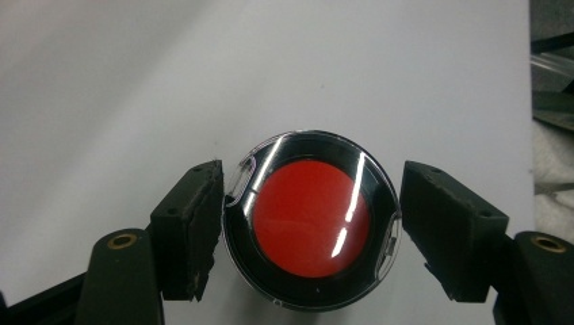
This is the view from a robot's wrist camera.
Between the spot at pixel (471,138) and the spot at pixel (286,221), which is further from where the shot was taken?

The spot at pixel (471,138).

What distance separates the spot at pixel (43,30) from the spot at pixel (23,249)?

13.4 cm.

Work out how far the spot at pixel (286,221) is from the spot at pixel (485,270).

5.0 cm.

how far away is the spot at pixel (23,249) from the camera in this shot

12.6 cm.

Say the depth of the spot at pixel (485,270).

6.8 cm.

Need the farther of the spot at pixel (43,30) and the spot at pixel (104,222) from the camera.

The spot at pixel (43,30).

